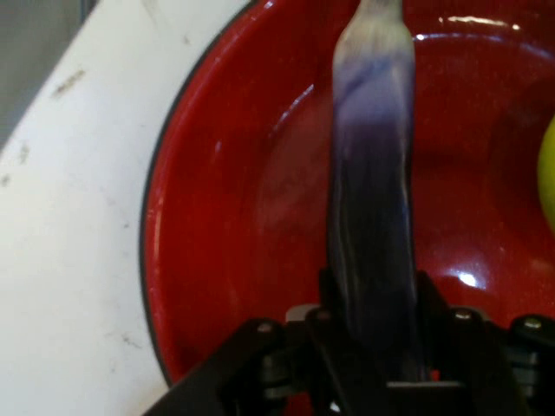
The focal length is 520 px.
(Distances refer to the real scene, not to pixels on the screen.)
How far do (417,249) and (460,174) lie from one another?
3.6cm

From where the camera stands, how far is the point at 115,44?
0.249 metres

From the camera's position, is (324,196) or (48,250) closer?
(324,196)

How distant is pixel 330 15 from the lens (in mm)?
210

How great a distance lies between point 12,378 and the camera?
24.7 cm

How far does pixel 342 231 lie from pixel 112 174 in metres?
0.131

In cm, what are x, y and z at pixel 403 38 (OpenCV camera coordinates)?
(3.8, -5.1, 16.0)

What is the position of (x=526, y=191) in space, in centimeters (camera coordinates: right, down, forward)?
(10.1, -0.7, 21.6)

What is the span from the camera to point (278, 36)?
21.1cm

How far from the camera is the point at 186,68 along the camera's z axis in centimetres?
24.2

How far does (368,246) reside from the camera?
0.158 meters

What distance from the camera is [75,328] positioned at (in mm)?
244

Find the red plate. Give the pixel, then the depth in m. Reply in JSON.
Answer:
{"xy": [225, 259], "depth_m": 0.228}

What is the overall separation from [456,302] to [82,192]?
17.3 centimetres

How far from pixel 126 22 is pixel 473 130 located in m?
0.165

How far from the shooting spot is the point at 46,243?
0.813 ft

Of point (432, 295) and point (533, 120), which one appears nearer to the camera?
point (432, 295)
